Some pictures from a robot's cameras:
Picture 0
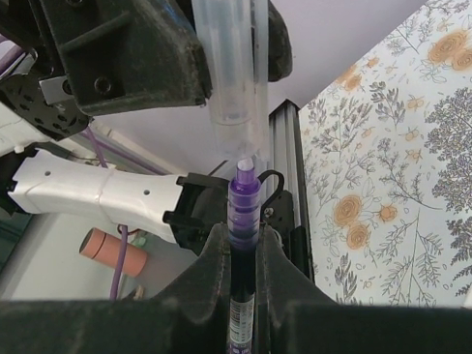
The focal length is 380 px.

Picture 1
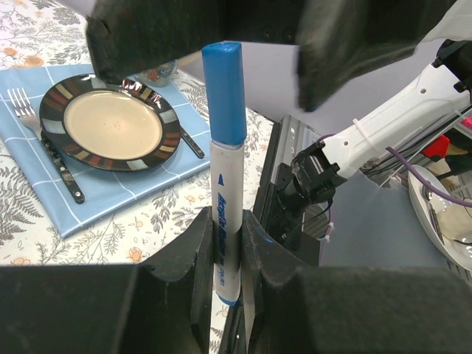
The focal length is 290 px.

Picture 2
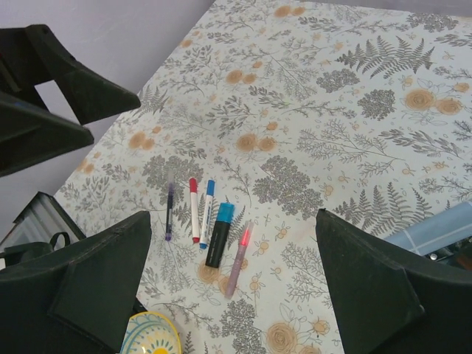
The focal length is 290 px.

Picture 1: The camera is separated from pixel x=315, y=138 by 77.3 centimetres.
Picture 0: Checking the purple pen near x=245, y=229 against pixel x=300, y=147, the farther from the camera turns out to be pixel x=300, y=147.
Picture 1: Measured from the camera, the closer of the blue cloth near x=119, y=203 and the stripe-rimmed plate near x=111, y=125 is the blue cloth.
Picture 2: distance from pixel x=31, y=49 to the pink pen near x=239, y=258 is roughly 35.9 centimetres
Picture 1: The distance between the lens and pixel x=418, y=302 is 3.1 centimetres.
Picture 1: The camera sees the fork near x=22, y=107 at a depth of 44.4 centimetres.
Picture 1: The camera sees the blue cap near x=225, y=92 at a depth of 8.6 centimetres.
